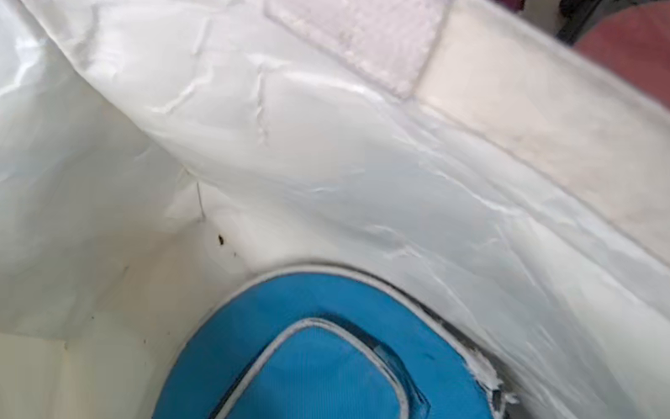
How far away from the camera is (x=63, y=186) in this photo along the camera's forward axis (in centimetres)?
24.6

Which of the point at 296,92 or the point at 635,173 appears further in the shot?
the point at 296,92

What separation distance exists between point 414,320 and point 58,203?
7.49 inches

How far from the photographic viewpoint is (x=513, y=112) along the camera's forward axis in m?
0.125

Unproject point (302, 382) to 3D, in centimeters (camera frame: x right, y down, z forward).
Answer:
(-2.2, 9.0, 32.5)

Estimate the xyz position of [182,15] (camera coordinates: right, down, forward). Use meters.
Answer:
(-0.043, -0.051, 0.153)

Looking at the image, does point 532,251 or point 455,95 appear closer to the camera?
point 455,95

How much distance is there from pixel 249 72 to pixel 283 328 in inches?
7.62

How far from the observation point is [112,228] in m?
0.306

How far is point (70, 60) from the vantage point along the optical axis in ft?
0.591

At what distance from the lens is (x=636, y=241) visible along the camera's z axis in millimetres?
119

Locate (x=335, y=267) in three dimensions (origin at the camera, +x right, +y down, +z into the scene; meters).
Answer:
(-0.003, 0.029, 0.324)

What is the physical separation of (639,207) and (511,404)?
0.188 metres

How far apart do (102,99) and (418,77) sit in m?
0.139

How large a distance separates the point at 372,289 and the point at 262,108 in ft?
0.525

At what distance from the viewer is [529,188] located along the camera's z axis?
0.135 meters

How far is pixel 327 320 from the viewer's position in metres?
0.326

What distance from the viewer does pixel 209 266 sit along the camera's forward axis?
35.3 cm

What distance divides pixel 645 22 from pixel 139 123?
1.186 feet

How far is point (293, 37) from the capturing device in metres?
0.146
